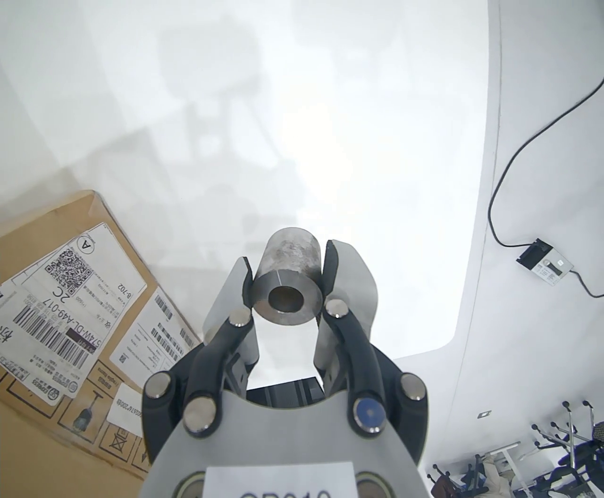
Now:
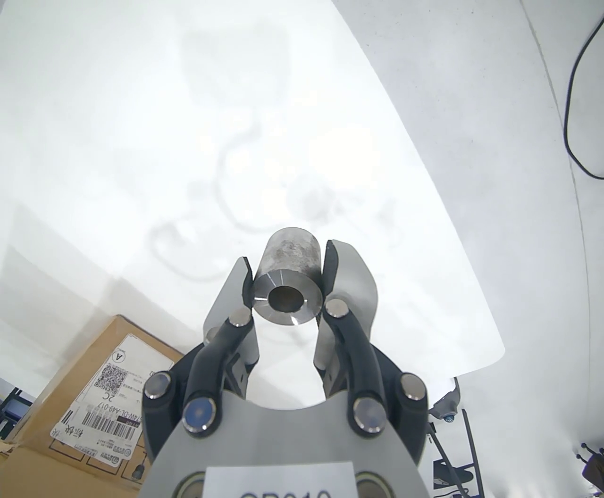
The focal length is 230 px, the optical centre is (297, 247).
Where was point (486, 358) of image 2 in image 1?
[437, 338]
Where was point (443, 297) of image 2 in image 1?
[434, 269]
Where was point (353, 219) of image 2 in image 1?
[405, 166]
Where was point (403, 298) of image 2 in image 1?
[405, 263]
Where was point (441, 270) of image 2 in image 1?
[445, 242]
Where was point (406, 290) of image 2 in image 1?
[411, 254]
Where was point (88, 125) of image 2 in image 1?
out of view
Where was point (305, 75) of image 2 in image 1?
[434, 11]
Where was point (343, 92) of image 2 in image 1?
[454, 43]
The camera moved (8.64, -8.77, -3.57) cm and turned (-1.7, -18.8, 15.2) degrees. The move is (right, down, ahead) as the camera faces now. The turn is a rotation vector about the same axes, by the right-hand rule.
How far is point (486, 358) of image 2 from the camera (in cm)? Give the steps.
Same point in image 1: (437, 338)
Lens distortion: too large to triangulate
Depth by eye ~ 28.1 cm
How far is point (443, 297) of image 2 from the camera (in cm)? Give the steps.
Same point in image 1: (434, 269)
Lens distortion: small
Corrected for the turn = (434, 269) rotated by (1.7, 18.8, -15.2) degrees = (567, 207)
Disparity in x = 567 - 443 = 124 px
Pixels from centre = 567 - 297 = 270 px
Depth = (focal length * move right - pixels from centre * move ahead) / disparity = (230 * 8.64 - 270 * (-3.57)) / 124 = (1987.2 - (-963.9)) / 124 = 2951.1 / 124 = 23.8 cm
